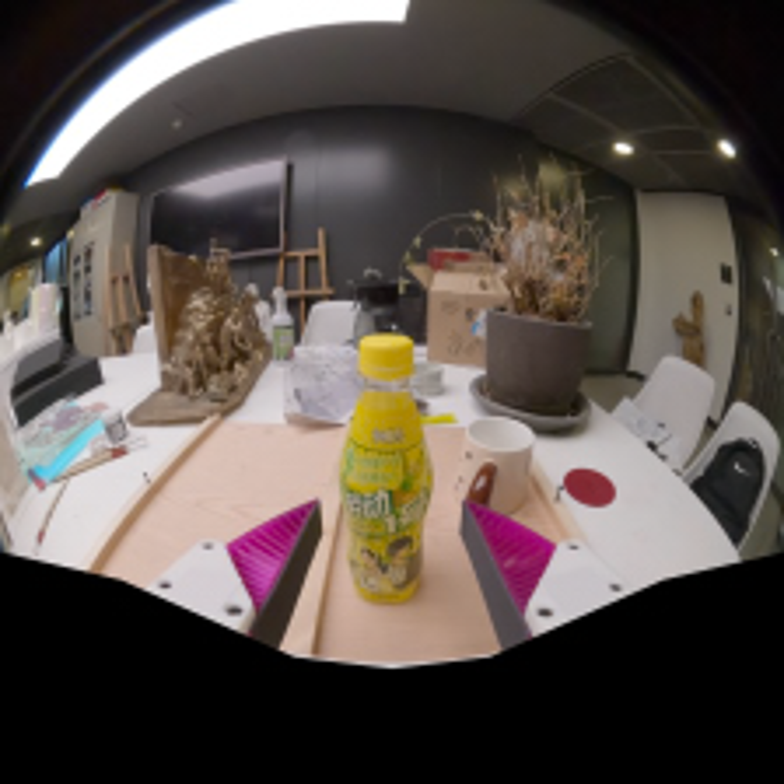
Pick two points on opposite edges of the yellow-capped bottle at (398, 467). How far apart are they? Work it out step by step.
Real size ≈ 5.6 cm
Opposite edges: (341, 467), (432, 467)
Size in pixels = 432 − 341 = 91 px
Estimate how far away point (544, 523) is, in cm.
31.1
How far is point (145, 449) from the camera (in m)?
0.420
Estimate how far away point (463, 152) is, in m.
2.048
